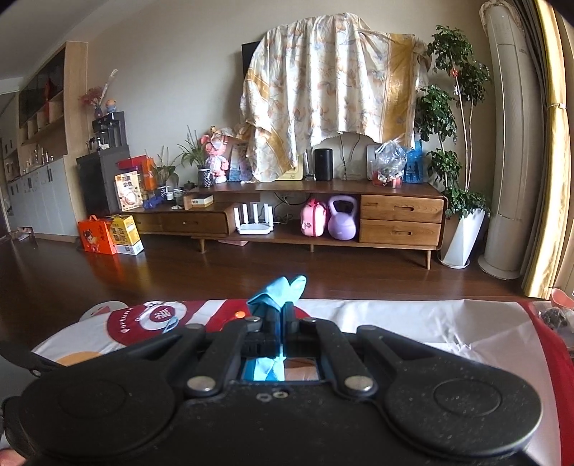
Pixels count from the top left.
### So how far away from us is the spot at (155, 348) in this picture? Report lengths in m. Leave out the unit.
0.07

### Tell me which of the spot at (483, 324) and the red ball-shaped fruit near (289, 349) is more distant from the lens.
no red ball-shaped fruit in this image

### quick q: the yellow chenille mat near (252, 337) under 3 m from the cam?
no yellow chenille mat in view

